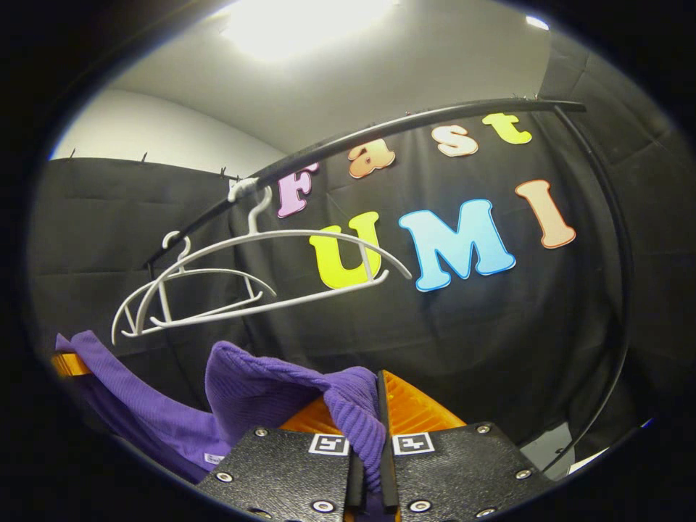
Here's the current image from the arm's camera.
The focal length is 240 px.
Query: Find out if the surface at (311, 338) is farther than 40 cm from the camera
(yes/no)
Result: Yes
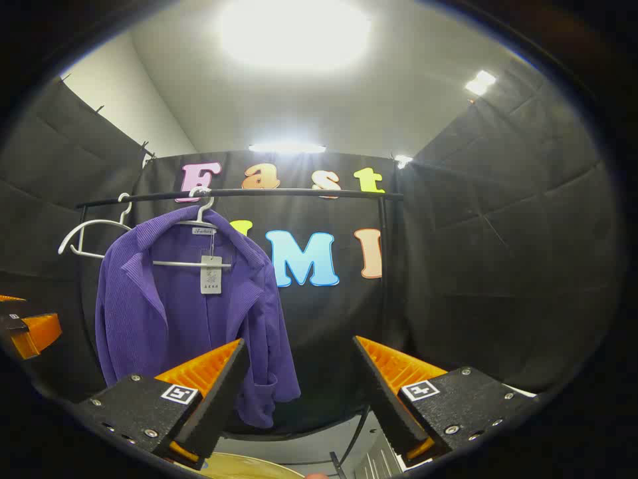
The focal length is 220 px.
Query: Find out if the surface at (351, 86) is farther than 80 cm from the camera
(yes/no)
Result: Yes
